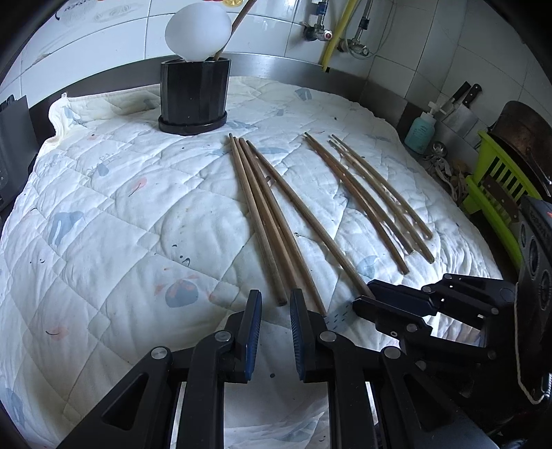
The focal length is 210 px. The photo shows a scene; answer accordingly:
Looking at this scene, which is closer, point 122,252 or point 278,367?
point 278,367

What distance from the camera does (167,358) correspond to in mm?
63

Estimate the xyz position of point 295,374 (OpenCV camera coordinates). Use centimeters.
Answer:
(1.2, 8.3, 11.2)

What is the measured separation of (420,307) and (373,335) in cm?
4.1

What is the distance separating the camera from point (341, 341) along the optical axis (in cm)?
7.6

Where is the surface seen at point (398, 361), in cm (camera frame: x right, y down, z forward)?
(4.5, 4.5, 6.0)

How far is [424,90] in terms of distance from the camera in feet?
1.43

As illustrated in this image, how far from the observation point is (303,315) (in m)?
0.10

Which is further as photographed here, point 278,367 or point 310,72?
point 310,72

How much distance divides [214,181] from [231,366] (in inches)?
7.00

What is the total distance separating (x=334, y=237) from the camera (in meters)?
0.19

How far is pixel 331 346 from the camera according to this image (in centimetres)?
7.4

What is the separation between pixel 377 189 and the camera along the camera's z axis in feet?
0.81

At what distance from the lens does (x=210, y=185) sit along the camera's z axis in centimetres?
19.8

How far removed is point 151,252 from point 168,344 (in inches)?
2.79

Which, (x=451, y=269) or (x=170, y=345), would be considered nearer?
(x=170, y=345)

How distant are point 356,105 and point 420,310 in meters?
0.61

